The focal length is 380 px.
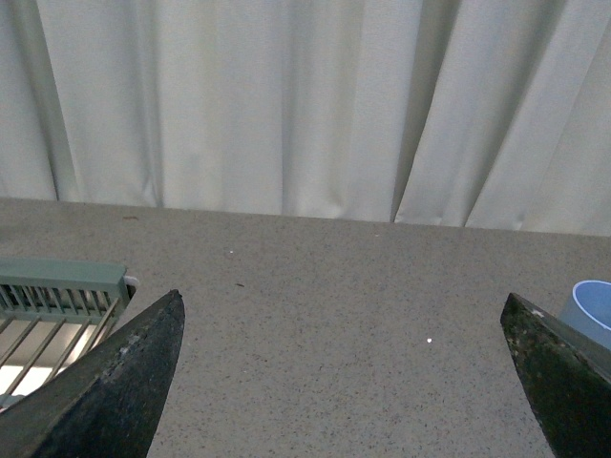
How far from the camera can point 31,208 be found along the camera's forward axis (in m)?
0.64

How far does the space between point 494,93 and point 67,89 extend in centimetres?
62.3

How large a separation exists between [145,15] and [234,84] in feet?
0.48

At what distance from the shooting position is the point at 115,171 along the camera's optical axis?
2.072ft

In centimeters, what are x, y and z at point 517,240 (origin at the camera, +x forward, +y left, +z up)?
(64.4, -36.2, -1.0)

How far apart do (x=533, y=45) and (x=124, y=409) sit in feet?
2.09

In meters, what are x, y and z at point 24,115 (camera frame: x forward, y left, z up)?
(0.584, 0.434, 0.184)

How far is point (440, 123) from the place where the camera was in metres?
0.56

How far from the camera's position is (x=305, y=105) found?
0.57 metres

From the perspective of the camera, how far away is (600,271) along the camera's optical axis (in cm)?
58.6

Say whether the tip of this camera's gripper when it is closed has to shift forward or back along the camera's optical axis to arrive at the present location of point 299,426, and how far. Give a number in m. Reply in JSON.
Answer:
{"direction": "forward", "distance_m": 0.252}

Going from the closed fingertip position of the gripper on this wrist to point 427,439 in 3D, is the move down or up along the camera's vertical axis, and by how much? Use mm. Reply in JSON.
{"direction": "down", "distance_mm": 172}

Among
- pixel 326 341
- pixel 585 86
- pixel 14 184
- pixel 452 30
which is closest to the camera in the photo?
pixel 326 341

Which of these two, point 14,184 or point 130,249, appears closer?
point 130,249

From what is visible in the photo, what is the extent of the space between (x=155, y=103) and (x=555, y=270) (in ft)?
2.17

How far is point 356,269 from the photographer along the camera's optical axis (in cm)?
55.3

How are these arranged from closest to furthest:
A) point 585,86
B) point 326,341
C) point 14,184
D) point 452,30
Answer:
point 326,341
point 452,30
point 585,86
point 14,184

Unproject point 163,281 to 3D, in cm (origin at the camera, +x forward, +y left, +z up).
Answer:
(51.0, 18.9, -6.2)

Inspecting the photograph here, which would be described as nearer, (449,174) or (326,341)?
(326,341)

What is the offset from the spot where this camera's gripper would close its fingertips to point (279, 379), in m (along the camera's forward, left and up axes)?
(0.292, 0.037, -0.131)

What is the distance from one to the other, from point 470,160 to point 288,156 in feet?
0.96

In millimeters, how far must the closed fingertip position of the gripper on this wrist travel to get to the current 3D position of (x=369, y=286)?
431

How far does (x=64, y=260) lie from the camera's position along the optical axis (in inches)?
20.23

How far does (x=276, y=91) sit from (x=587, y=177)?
1.700ft

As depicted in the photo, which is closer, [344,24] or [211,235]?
[344,24]

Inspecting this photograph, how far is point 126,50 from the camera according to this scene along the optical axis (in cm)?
53.6

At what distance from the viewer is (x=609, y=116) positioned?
55.9cm
